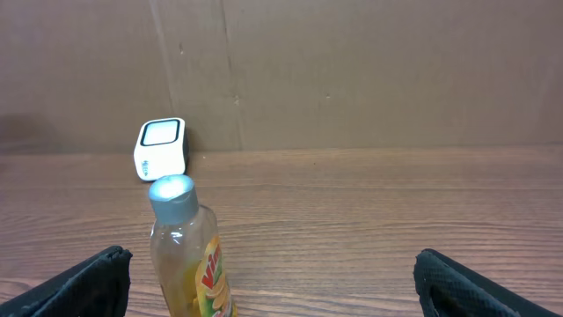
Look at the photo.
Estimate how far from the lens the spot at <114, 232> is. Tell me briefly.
It's 419 millimetres away.
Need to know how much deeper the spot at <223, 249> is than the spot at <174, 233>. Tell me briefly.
I'd say 169 millimetres.
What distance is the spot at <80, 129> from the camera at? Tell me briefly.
Roughly 698 millimetres from the viewpoint.
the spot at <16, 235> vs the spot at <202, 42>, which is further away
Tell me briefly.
That's the spot at <202, 42>.
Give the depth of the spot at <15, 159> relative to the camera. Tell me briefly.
Estimated at 712 millimetres.
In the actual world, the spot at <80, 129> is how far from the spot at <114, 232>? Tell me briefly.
~414 millimetres
